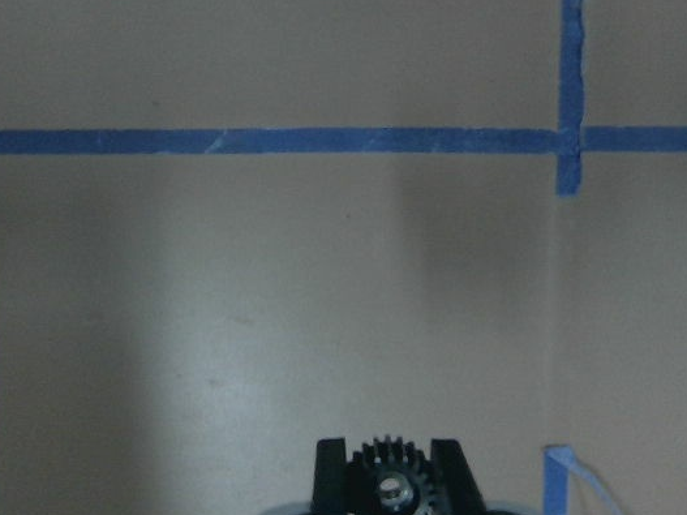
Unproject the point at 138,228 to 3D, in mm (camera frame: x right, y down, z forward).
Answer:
(-83, -12, 246)

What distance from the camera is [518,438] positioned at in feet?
0.808

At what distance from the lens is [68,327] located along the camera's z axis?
251 mm

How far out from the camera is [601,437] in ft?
0.804

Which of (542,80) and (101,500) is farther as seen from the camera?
(101,500)

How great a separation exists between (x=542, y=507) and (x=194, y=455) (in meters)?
0.145

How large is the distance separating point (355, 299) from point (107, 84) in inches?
5.17

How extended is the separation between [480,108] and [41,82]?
6.92 inches

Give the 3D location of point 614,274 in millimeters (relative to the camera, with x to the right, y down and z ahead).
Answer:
(107, 7, 240)

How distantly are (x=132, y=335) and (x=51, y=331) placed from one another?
0.034 meters

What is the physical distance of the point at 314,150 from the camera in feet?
0.791

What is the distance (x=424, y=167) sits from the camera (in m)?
0.240

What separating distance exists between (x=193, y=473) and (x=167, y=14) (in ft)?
0.613

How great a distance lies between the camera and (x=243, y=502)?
253 mm

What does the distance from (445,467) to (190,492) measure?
151 millimetres

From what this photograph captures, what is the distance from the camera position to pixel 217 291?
0.247 meters

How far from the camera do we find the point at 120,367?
25.1 centimetres

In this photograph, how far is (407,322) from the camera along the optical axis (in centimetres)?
24.5

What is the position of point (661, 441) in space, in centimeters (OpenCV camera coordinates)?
(12.8, 7.4, 24.4)
